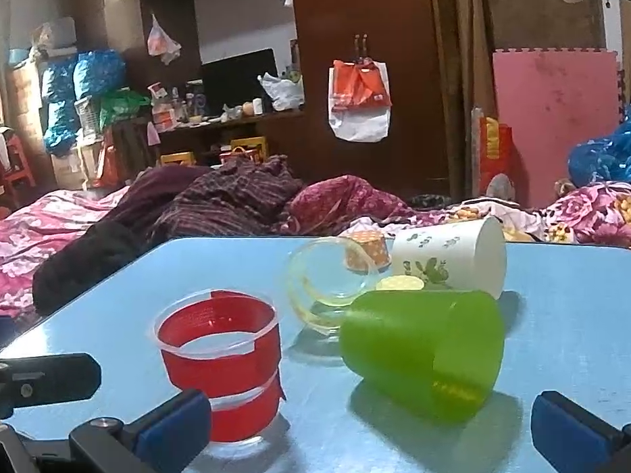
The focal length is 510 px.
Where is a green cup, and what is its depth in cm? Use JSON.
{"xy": [423, 355], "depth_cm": 26.4}
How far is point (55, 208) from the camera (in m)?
1.974
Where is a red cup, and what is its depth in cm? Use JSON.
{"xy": [220, 365], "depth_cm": 24.7}
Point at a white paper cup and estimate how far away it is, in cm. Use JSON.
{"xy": [453, 257], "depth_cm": 38.5}
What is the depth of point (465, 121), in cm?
268.5
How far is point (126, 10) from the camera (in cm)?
290.5
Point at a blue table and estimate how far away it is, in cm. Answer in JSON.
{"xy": [582, 338], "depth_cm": 34.8}
